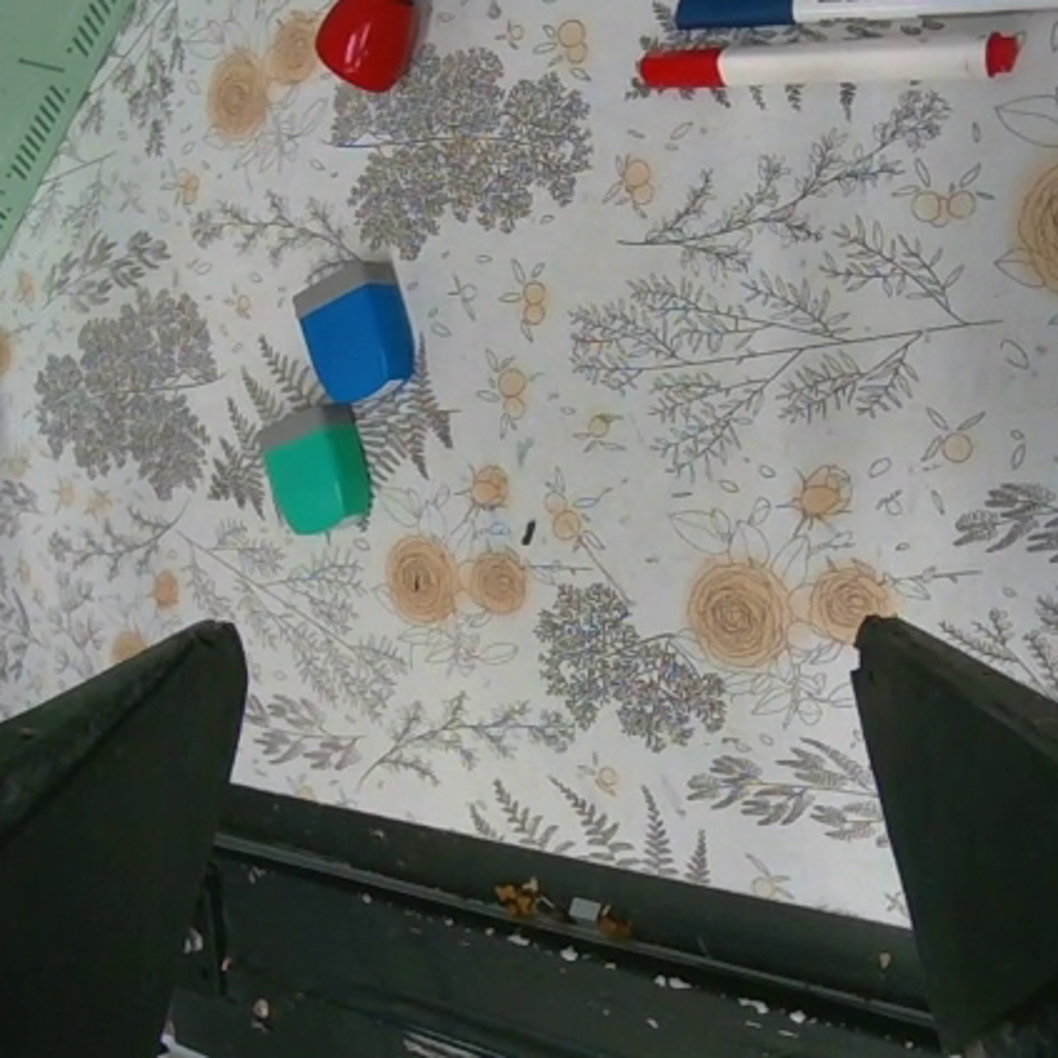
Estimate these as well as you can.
Query: Does the blue block located at (x=353, y=323) measure wider than 9.8 cm across? (yes/no)
Result: No
Query: distance camera the blue block located at (x=353, y=323)
(in centimetres) Just the number.
Result: 44.5
